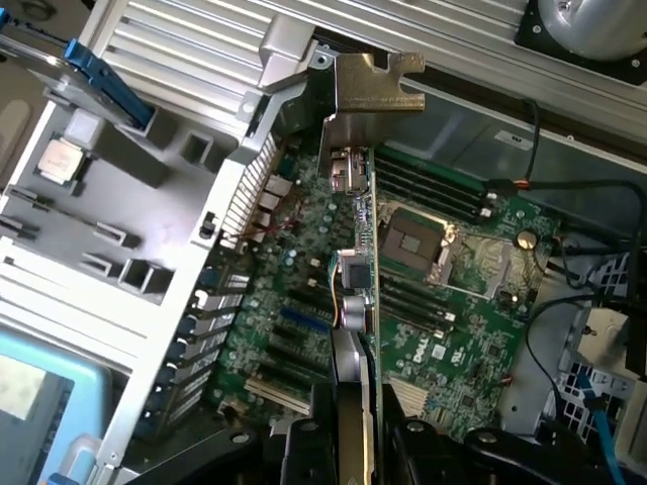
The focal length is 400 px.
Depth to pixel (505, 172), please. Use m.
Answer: 0.386 metres
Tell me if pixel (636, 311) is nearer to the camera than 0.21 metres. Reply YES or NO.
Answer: NO
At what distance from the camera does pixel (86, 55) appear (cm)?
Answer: 31.1 centimetres
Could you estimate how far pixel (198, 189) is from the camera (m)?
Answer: 0.455 metres
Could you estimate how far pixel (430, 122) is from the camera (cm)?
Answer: 34.1 centimetres
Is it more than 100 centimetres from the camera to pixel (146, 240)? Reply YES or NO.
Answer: NO
